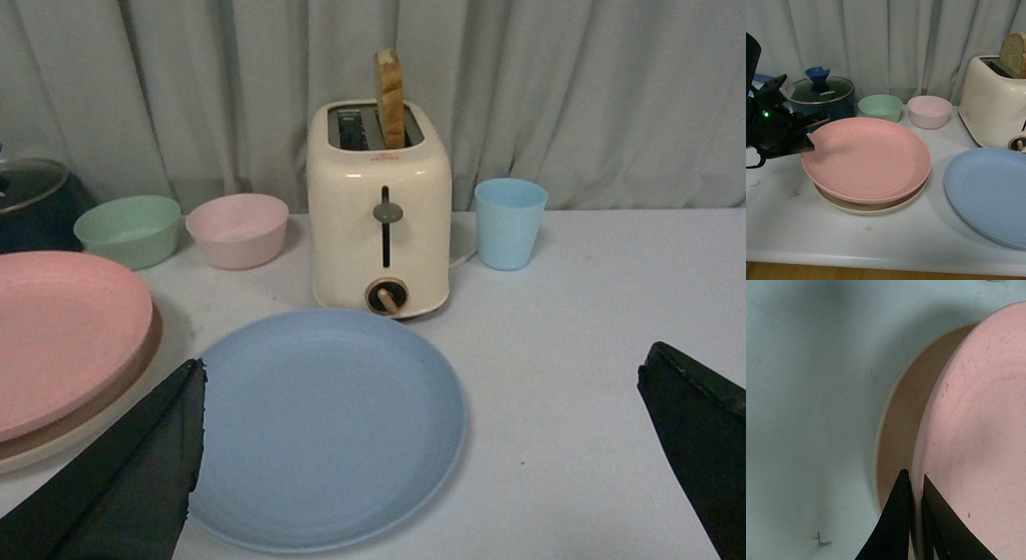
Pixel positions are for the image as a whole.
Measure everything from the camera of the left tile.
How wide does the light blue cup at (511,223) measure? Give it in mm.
around 66 millimetres
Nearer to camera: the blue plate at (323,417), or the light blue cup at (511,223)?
the blue plate
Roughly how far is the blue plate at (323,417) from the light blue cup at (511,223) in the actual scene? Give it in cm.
around 28.3 centimetres
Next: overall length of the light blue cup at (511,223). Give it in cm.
around 10.5 centimetres
